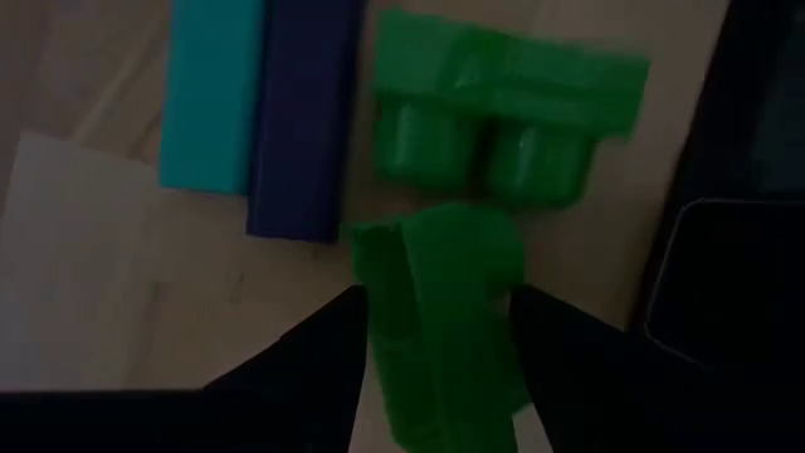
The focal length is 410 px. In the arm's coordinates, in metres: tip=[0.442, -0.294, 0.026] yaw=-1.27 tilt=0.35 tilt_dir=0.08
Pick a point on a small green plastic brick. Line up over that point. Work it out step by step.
Small green plastic brick: at (468, 79)
Going straight down, the gripper lands at: (443, 301)
Offset right in the picture ≈ 0.003 m
Offset up in the picture ≈ 0.054 m
Picture right, in the arm's axes = (cos(yaw), sin(yaw)) = (cos(-1.27), sin(-1.27)) = (0.296, -0.955)
Picture up, in the arm's axes = (-sin(yaw), cos(yaw)) = (0.955, 0.296)
Move = offset right × picture right + offset up × picture up = 0.003 × (0.296, -0.955) + 0.054 × (0.955, 0.296) = (0.052, 0.013) m
New position = tip + move = (0.442, -0.294) + (0.052, 0.013) = (0.494, -0.281) m
Length of the move = √(0.052² + 0.013²) = 0.054 m
Already lined up (within 0.02 m)? 0.054 ≥ 0.02, so no
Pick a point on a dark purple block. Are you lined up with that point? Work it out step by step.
Dark purple block: at (315, 27)
Going straight down, the gripper lands at: (443, 301)
Offset right in the picture ≈ -0.034 m
Offset up in the picture ≈ 0.074 m
Picture right, in the arm's axes = (cos(yaw), sin(yaw)) = (cos(-1.27), sin(-1.27)) = (0.296, -0.955)
Picture up, in the arm's axes = (-sin(yaw), cos(yaw)) = (0.955, 0.296)
Move = offset right × picture right + offset up × picture up = -0.034 × (0.296, -0.955) + 0.074 × (0.955, 0.296) = (0.061, 0.054) m
New position = tip + move = (0.442, -0.294) + (0.061, 0.054) = (0.503, -0.240) m
Length of the move = √(0.061² + 0.054²) = 0.081 m
Lined up (within 0.02 m)? 0.081 ≥ 0.02, so no
